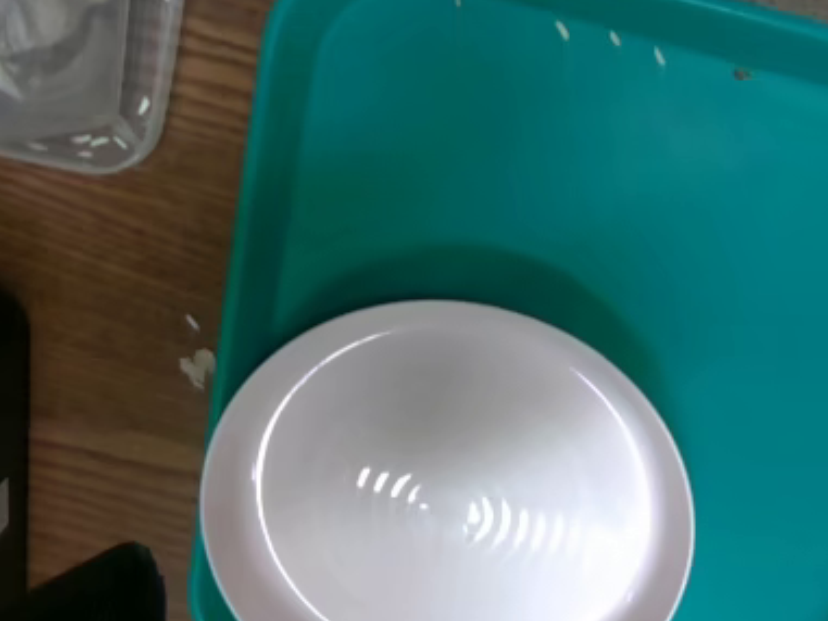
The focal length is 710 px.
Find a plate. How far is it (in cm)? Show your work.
Location: (448, 502)
Edge pixels: (201, 512), (692, 512)
Size in the image = 692 - 201 = 491 px
Actual size: about 18.8 cm
Distance from the camera = focal length * actual size / size in the image = 710 * 18.8 / 491 = 27.2 cm
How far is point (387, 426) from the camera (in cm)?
27.2
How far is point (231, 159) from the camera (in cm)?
25.3
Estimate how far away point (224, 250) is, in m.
0.263
